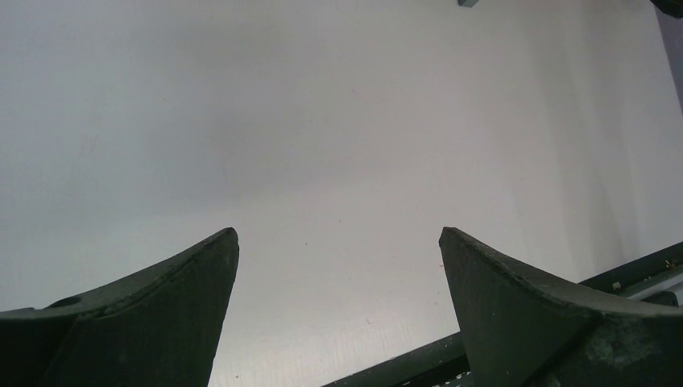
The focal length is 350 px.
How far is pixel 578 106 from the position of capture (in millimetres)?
464

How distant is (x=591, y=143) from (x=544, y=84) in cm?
10.7

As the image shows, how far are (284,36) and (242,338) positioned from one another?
269 mm

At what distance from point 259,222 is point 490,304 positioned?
22.5cm

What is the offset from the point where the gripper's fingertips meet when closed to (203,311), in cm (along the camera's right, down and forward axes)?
(-4.4, 2.0, -3.8)

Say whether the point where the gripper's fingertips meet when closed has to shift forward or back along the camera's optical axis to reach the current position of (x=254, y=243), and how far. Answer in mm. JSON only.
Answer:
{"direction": "forward", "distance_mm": 141}

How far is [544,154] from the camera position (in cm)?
42.9

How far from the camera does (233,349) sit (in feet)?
0.901

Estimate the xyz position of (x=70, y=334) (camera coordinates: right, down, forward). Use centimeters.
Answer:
(-4.6, 2.4, 5.8)

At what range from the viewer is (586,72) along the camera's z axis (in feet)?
1.573

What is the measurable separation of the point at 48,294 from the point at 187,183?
11.8cm

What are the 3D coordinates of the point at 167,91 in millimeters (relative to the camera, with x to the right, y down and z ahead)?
(-144, -85, 281)

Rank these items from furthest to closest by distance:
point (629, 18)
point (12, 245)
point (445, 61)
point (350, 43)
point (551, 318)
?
1. point (629, 18)
2. point (445, 61)
3. point (350, 43)
4. point (12, 245)
5. point (551, 318)

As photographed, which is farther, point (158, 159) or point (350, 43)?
point (350, 43)

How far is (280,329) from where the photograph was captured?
290 millimetres

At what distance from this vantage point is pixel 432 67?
0.383 meters

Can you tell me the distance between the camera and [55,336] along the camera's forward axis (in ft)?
0.180

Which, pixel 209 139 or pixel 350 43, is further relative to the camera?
pixel 350 43

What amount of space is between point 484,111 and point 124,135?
1.195ft

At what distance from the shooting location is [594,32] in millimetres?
497

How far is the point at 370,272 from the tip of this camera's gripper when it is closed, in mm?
186

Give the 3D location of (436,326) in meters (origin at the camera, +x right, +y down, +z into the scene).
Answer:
(0.093, 0.131, 0.344)

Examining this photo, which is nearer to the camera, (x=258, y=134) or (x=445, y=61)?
(x=258, y=134)

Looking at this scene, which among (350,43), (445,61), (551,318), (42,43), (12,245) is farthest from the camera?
(445,61)

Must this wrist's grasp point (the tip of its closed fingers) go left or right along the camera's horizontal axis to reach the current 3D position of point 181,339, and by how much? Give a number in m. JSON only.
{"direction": "left", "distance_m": 0.044}

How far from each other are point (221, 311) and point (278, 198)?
0.180m

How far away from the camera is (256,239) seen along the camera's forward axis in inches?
11.48
